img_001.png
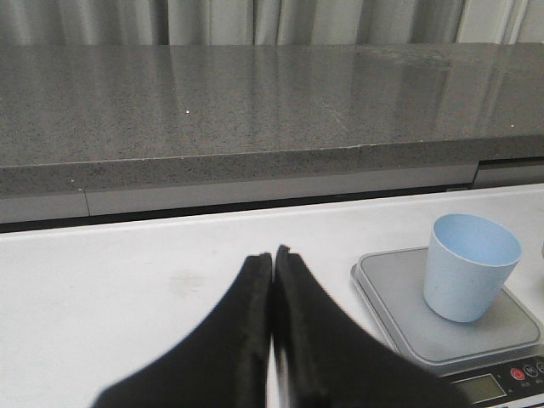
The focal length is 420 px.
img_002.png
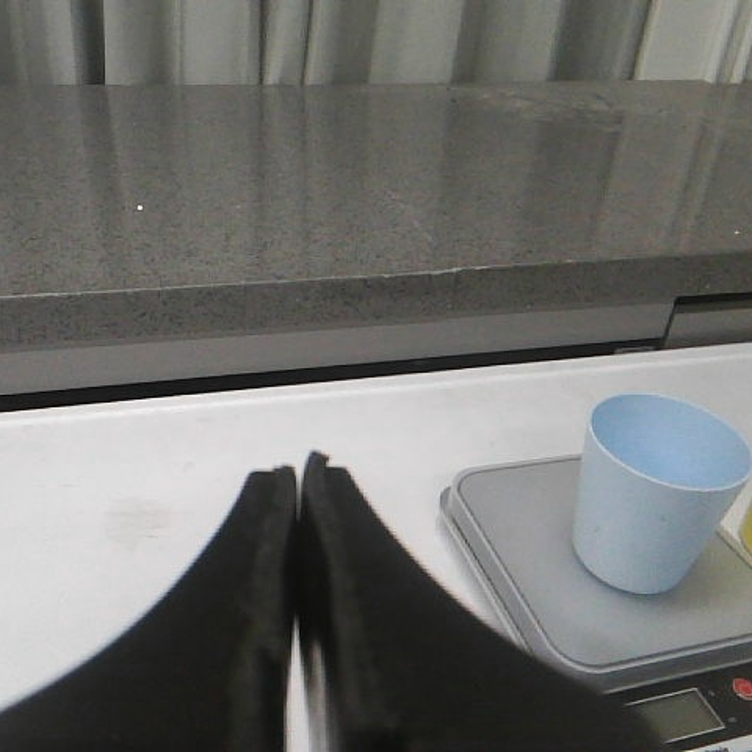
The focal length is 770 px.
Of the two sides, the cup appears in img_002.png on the right.
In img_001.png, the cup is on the right.
